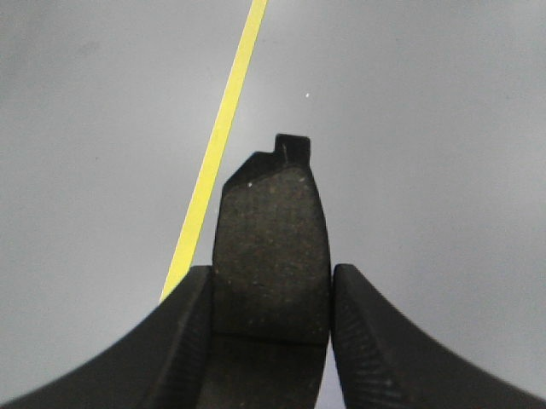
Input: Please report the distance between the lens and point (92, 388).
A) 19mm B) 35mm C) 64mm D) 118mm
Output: C) 64mm
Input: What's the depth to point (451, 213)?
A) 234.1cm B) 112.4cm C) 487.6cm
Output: B) 112.4cm
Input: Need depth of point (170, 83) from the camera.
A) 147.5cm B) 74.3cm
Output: A) 147.5cm
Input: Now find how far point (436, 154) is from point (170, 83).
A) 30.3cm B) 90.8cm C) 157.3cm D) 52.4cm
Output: B) 90.8cm
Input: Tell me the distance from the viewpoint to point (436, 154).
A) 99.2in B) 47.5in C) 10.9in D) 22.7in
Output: B) 47.5in
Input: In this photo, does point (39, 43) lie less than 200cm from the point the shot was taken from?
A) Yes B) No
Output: A) Yes
